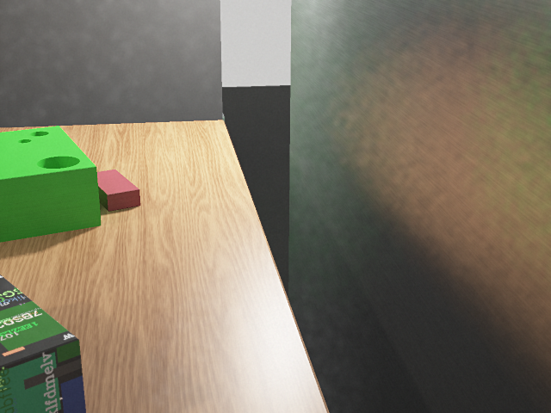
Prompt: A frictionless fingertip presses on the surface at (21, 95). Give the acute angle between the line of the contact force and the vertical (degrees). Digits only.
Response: 90

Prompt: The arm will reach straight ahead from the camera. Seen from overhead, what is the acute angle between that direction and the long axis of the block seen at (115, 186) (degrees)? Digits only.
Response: 29

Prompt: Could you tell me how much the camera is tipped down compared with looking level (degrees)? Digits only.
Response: 21

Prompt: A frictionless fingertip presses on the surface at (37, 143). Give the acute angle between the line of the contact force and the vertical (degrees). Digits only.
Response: 0

